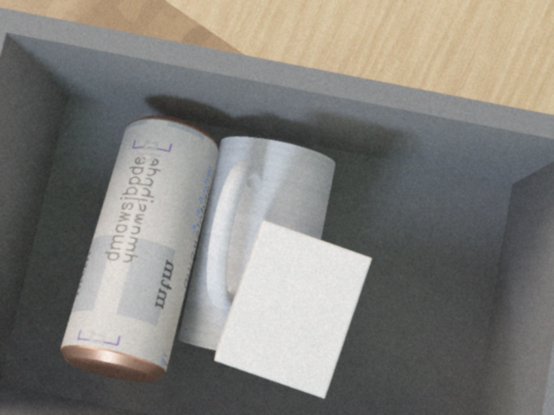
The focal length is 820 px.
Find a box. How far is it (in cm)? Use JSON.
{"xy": [293, 309], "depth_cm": 35.5}
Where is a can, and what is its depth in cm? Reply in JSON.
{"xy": [142, 252], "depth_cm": 40.3}
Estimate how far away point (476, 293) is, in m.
0.488
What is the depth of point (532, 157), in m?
0.424
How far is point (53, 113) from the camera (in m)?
0.481
